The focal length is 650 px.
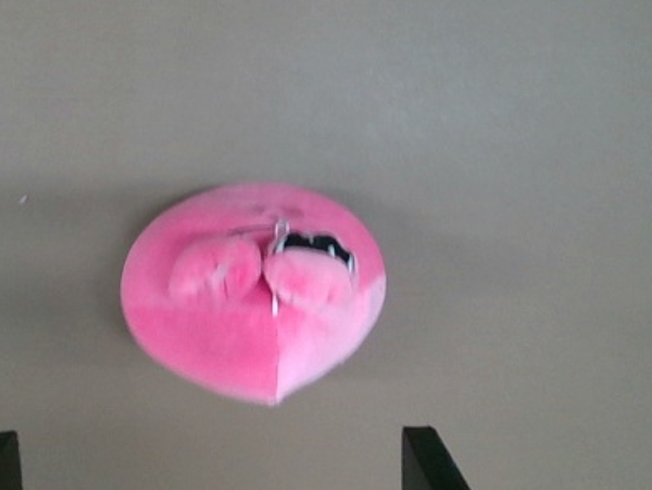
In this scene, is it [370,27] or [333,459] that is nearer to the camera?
[370,27]

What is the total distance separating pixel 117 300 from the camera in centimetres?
53.3

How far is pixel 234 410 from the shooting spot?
55.8 centimetres

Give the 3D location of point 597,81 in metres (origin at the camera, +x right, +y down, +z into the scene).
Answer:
(0.217, -0.133, 0.538)

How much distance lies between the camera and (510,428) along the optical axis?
58.2 cm

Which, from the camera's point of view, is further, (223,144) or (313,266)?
(223,144)

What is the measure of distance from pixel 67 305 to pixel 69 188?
99 millimetres

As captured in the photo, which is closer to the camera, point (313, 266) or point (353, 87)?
point (313, 266)

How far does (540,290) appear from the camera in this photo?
0.564 meters

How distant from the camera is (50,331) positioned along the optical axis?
0.532 metres

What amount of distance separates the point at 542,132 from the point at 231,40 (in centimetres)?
26.3

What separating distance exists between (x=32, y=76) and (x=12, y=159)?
2.79 inches

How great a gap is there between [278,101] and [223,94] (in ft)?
0.148

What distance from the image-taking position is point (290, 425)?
0.565 meters

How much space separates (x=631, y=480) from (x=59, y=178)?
1.812ft

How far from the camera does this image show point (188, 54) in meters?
0.505

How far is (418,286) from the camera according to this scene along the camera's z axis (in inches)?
21.82

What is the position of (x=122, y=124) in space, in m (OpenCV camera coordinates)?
(-0.166, -0.098, 0.509)

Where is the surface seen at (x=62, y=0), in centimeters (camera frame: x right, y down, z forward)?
(-21.1, -19.6, 48.8)

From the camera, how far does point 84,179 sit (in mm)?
514

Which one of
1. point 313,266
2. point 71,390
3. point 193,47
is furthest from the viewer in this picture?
point 71,390

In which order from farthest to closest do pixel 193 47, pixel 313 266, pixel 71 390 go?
pixel 71 390
pixel 193 47
pixel 313 266

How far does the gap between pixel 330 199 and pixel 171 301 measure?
0.530ft
